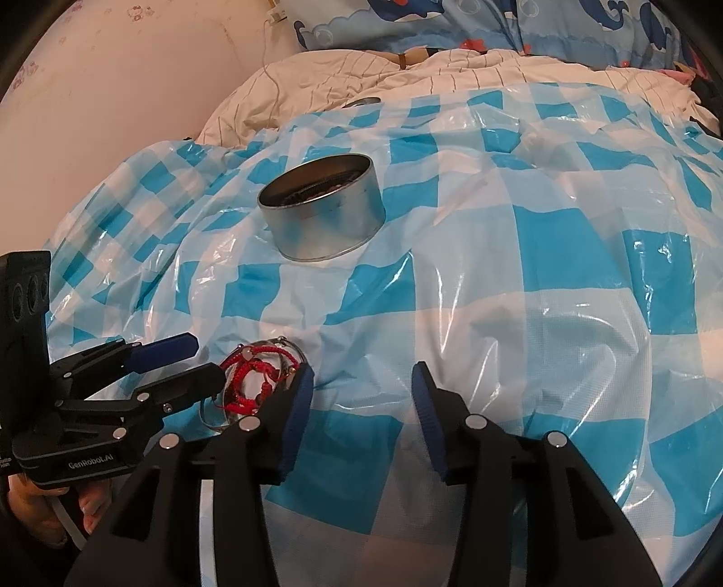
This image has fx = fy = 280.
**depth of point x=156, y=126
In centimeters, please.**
Estimated at 58.0 centimeters.

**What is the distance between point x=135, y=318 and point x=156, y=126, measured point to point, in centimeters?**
It's about 77.1 centimeters.

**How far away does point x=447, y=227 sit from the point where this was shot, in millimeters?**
Maybe 139 millimeters.

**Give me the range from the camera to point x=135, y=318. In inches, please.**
About 10.8 inches.

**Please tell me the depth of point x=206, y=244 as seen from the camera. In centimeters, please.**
About 25.2 centimeters.

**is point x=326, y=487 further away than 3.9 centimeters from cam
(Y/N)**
Y

